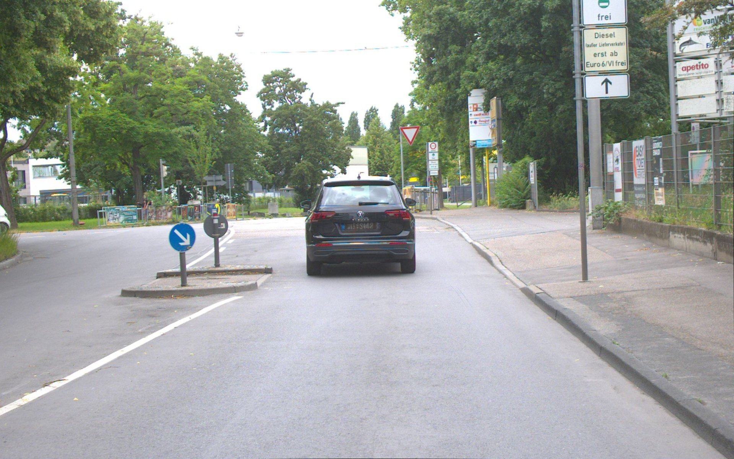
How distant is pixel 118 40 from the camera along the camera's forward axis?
112ft

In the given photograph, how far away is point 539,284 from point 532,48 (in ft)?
81.4

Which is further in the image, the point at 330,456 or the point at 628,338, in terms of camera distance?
the point at 628,338

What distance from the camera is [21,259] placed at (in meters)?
29.5

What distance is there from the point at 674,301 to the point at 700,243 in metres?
5.92

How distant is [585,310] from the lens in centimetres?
1456

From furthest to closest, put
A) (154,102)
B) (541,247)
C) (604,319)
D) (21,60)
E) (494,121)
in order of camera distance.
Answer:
(154,102) → (494,121) → (21,60) → (541,247) → (604,319)

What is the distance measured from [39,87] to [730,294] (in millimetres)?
29784

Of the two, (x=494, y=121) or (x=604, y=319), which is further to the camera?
(x=494, y=121)

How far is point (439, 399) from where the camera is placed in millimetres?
9561

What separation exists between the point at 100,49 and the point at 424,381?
2557cm

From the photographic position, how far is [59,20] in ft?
97.4

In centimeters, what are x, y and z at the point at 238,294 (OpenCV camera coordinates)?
(-176, 97, 1824)

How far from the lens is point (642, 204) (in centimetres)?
2612

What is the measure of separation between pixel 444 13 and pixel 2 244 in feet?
101

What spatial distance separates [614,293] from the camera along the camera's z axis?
16.0 m

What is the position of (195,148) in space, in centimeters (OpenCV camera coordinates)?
(-961, -431, 7463)

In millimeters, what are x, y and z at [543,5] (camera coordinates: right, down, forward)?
(5680, -6890, 41480)

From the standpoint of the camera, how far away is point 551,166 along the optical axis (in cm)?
4691

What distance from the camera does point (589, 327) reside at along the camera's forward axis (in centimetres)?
1308

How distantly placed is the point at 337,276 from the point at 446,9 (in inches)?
1391

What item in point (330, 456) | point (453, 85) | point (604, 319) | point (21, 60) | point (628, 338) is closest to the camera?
point (330, 456)

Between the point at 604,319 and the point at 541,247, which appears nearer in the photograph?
the point at 604,319
